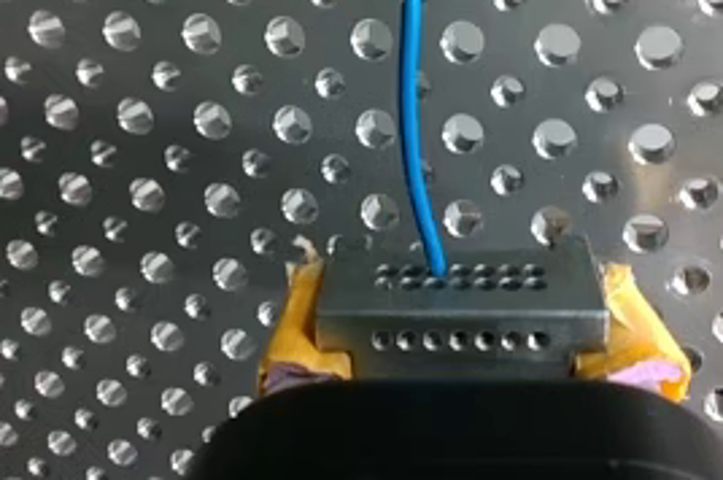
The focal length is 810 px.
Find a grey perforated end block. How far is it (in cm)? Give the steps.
Position in the image: (495, 322)
Endpoints: (318, 316), (602, 306)
Size in the image = √((602 - 318)² + (316 - 306)²) = 284 px
True size ≈ 3.8 cm
Depth = focal length × true size / size in the image = 810 × 3.8 / 284 = 10.8 cm
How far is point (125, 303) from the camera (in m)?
0.217
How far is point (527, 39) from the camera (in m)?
0.167
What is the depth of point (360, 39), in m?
0.175
